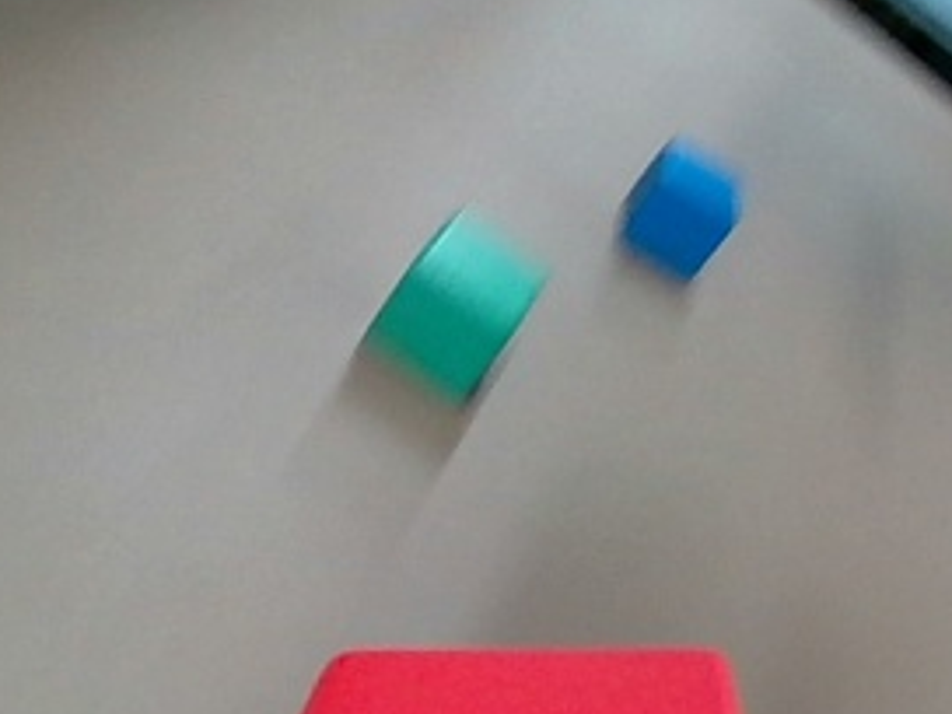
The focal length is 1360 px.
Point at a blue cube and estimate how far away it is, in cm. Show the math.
Position in the image: (680, 215)
Edges: (644, 260), (718, 162)
Apparent size = sqrt((718 - 644)**2 + (260 - 162)**2) = 123 px
True size ~ 6.8 cm
Distance = focal length * true size / apparent size = 1360 * 6.8 / 123 = 75.2 cm
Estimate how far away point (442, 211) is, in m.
0.678
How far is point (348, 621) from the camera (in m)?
0.456
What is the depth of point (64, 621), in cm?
39.3
